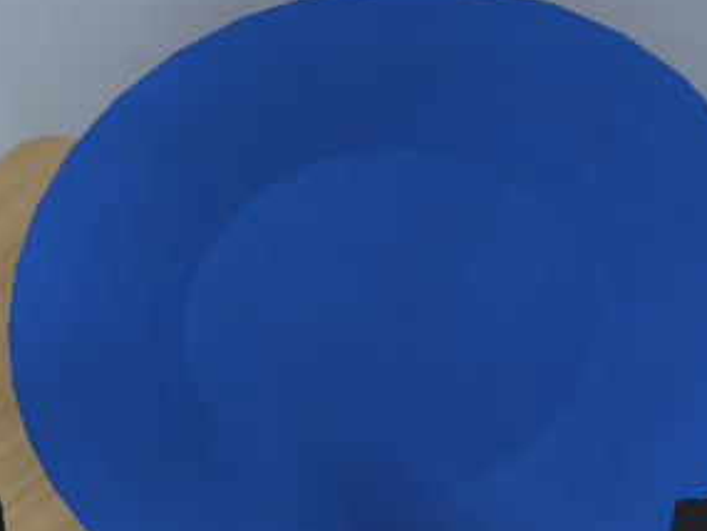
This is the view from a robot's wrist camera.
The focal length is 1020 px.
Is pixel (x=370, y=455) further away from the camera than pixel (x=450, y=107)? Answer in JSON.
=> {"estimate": true}
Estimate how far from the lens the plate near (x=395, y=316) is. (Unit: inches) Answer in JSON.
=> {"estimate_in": 7.8}
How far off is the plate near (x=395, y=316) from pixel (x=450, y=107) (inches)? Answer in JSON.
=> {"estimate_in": 1.8}
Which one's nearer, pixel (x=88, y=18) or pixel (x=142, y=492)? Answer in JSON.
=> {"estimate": "pixel (x=88, y=18)"}
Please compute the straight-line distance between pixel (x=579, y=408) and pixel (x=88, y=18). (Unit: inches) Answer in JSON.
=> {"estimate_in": 4.8}
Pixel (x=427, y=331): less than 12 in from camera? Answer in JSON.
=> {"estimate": true}
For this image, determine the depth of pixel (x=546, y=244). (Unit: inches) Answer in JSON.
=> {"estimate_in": 7.6}
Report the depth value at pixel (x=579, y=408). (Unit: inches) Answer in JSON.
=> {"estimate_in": 8.2}
